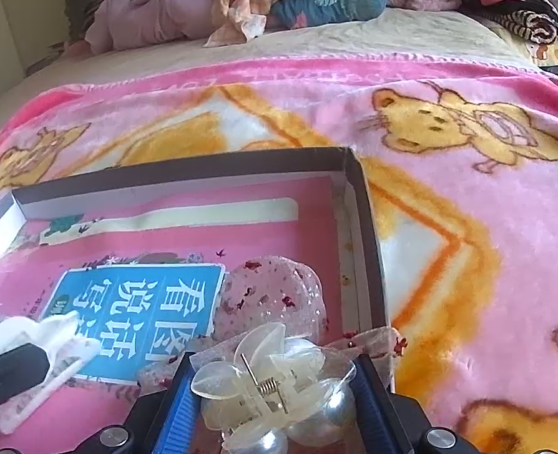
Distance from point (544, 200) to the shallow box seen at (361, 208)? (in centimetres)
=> 16.2 cm
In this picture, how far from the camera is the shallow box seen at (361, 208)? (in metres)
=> 0.211 m
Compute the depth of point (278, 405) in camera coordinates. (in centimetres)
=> 9.6 cm
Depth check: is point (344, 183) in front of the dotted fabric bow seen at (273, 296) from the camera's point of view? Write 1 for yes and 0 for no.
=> 0
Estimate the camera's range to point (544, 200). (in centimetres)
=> 24.4 cm
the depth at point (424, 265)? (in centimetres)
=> 20.9 cm
